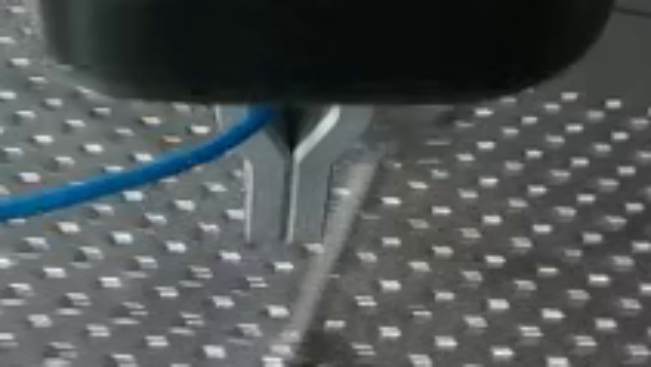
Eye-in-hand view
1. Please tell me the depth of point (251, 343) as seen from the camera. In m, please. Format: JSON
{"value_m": 0.320}
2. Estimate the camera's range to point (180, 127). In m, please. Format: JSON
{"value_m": 0.375}
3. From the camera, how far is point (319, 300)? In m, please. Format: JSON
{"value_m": 0.300}
